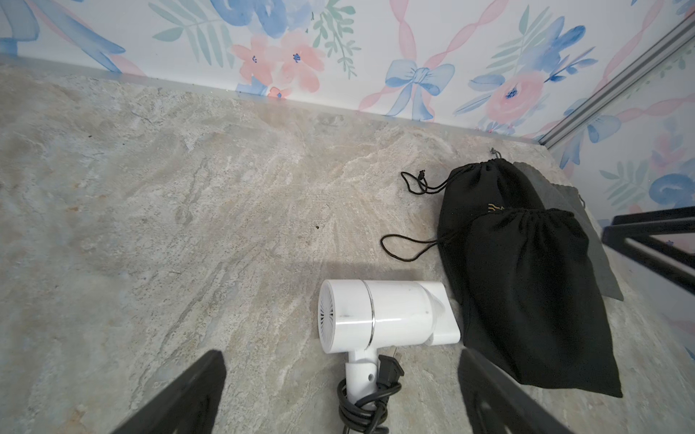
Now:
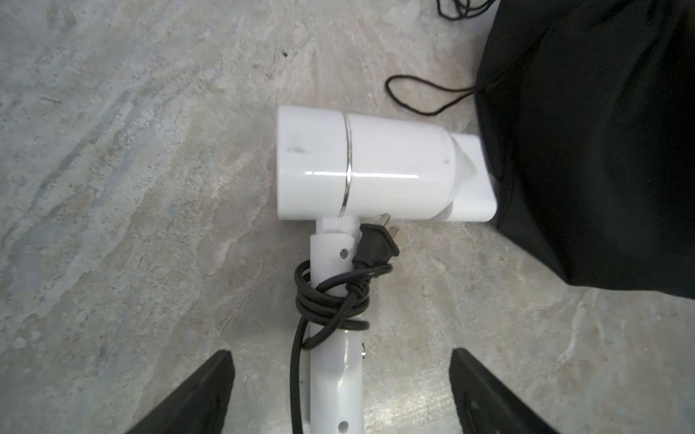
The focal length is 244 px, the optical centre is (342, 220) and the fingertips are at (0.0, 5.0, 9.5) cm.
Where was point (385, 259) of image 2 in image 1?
[396, 380]
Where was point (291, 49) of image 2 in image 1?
[321, 223]
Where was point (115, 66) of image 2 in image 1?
[214, 245]
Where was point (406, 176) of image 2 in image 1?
[404, 319]
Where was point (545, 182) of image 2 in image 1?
[488, 311]
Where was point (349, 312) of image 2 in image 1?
[378, 422]
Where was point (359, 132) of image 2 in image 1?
[376, 293]
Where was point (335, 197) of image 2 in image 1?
[365, 338]
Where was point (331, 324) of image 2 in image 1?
[367, 431]
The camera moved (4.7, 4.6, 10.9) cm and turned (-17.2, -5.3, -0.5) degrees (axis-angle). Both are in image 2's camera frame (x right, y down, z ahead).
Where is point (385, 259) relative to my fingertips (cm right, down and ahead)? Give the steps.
In image 1: (396, 380)
Lens distortion: small, but non-square pixels can throw off triangulation
Estimated depth ≈ 14.7 cm
Right of the camera = (x − centre x) × depth ÷ focal length = (385 − 342) × 14.7 ÷ 244 = 2.6 cm
Down from the camera = (y − centre y) × depth ÷ focal length = (259 − 220) × 14.7 ÷ 244 = 2.3 cm
Offset = (right, down, depth) − fingertips = (2.6, 2.3, 14.7) − (0.0, 5.0, 9.5) = (2.6, -2.7, 5.2) cm
Between the fingers? no
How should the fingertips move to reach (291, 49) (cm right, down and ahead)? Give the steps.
In image 1: (321, 223)
Lens distortion: small, but non-square pixels can throw off triangulation
Estimated depth ≈ 21.6 cm
Right of the camera ≈ -4.5 cm
Down from the camera ≈ -14.3 cm
Offset = (right, down, depth) − fingertips = (-4.5, -14.3, 21.6) − (0.0, 5.0, 9.5) = (-4.5, -19.3, 12.1) cm
Between the fingers? no
